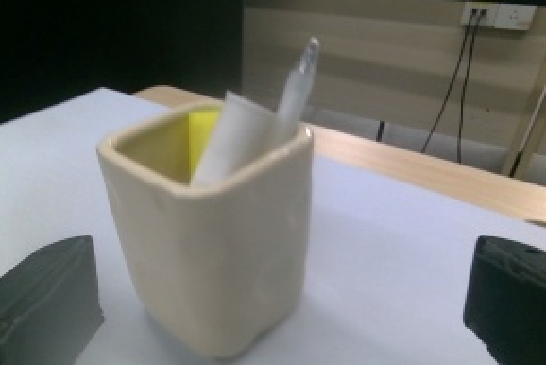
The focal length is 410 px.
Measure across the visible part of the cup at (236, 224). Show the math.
True span ~ 9.4 cm
Endpoints: (124, 252), (309, 206)
Span in pixels = sqrt((309 - 124)**2 + (252 - 206)**2) = 191 px
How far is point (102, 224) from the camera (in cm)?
31.9
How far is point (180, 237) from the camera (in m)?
0.164
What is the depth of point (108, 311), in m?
0.247
